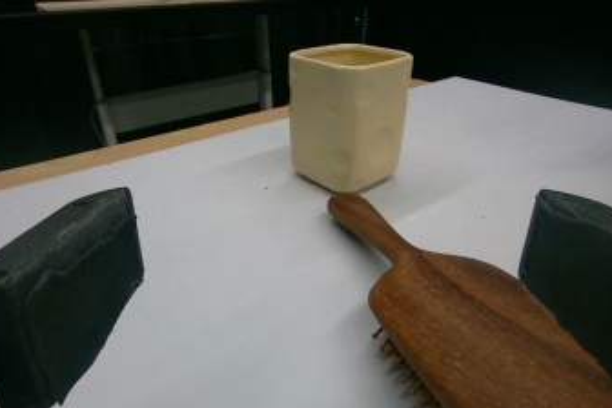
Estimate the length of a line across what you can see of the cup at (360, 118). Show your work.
True size ≈ 9.9 cm
Opposite edges: (290, 118), (405, 118)
Size in pixels = 405 - 290 = 115 px
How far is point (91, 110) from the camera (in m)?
1.54
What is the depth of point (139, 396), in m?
0.19
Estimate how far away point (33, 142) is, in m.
1.40
